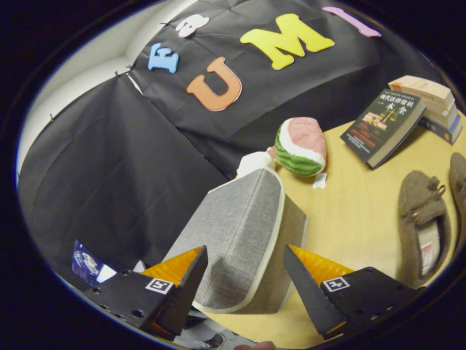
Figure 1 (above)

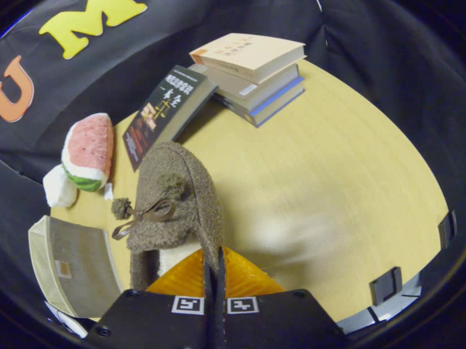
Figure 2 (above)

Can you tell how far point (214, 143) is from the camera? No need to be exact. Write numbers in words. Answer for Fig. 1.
thirty-eight inches
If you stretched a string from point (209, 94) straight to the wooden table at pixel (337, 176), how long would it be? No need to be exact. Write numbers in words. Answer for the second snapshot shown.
twelve inches
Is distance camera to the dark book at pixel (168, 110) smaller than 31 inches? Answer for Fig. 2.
yes
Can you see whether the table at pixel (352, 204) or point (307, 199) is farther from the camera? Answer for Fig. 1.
point (307, 199)
